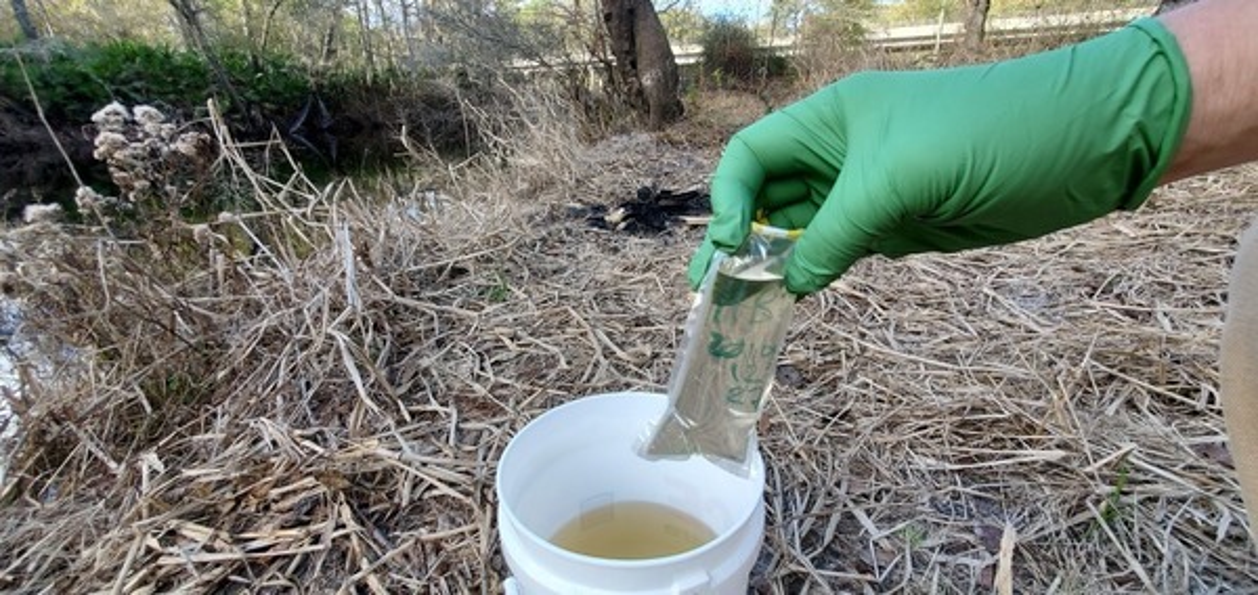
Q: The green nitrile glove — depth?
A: 310 mm
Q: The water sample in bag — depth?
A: 366 mm
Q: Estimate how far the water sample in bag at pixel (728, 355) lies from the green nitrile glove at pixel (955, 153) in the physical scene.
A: 131 mm
